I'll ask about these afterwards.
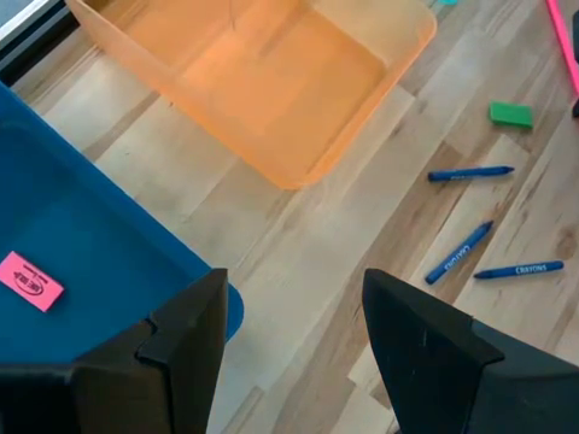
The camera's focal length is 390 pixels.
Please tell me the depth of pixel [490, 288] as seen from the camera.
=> 35.6 cm.
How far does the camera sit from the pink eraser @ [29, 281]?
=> 27.2 cm.
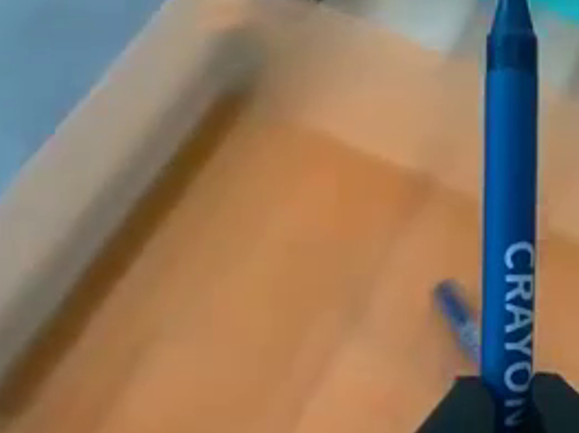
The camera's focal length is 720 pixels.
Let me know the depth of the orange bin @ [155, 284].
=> 29.9 cm.
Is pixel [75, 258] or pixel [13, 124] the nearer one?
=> Pixel [75, 258].
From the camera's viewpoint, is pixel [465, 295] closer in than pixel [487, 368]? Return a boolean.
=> False
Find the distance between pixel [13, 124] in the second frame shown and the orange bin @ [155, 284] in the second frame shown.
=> 141.8 cm.
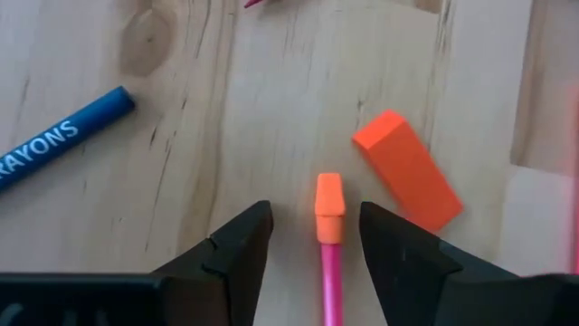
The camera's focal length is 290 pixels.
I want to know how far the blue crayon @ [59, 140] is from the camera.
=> 7.9 cm.
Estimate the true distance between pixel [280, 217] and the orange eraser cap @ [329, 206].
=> 1.6 cm.
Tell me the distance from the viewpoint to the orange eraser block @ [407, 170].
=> 9.8 cm.
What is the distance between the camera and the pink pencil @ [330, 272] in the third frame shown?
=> 8.8 cm.
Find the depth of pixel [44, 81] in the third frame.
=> 8.0 cm.
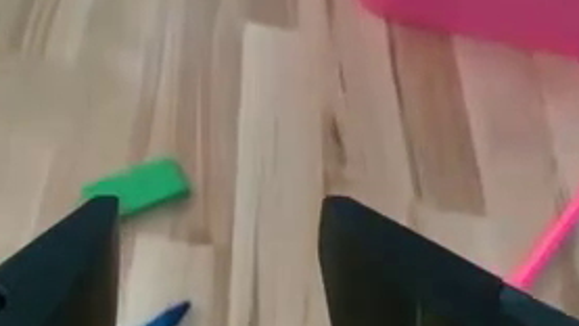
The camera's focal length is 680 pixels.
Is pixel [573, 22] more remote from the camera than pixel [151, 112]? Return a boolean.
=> True
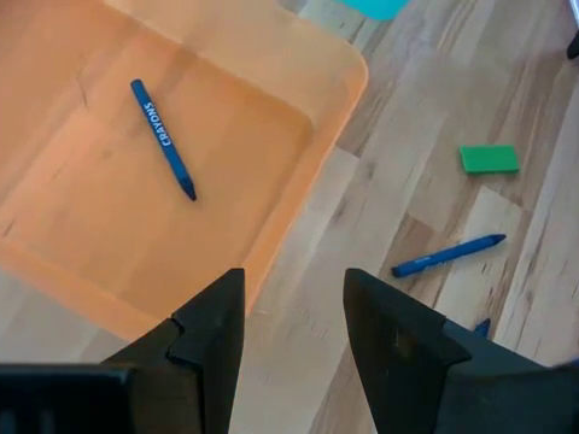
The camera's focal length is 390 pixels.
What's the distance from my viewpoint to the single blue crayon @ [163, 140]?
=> 24.3 cm.
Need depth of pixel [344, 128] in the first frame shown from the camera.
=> 35.9 cm.
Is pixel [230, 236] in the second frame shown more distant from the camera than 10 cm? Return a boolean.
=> True
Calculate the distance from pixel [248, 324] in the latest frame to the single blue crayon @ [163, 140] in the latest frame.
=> 12.7 cm.
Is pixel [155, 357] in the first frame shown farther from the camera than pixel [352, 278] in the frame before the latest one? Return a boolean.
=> False
